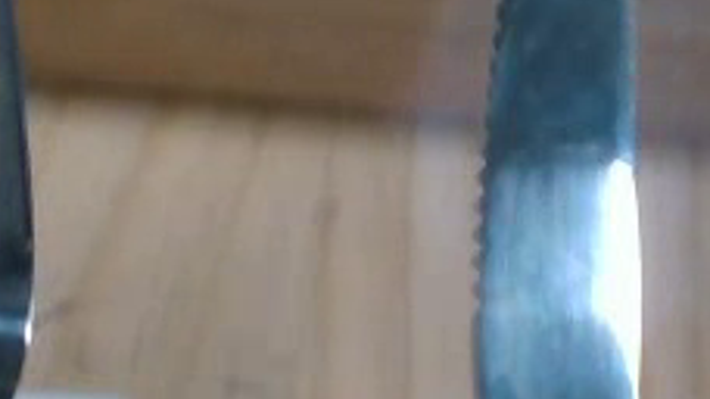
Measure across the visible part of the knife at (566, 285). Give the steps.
Physical span ~ 1.4 cm
Opposite edges: (481, 285), (639, 285)
Apparent span = 639 - 481 = 158 px
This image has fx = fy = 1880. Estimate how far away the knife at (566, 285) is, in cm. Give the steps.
Depth = focal length * physical span / apparent span = 1880 * 1.4 / 158 = 16.7 cm
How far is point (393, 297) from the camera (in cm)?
31.2
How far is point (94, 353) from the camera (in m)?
0.30
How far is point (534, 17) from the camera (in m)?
0.17
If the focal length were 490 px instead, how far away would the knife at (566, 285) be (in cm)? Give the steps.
Depth = focal length * physical span / apparent span = 490 * 1.4 / 158 = 4.3 cm
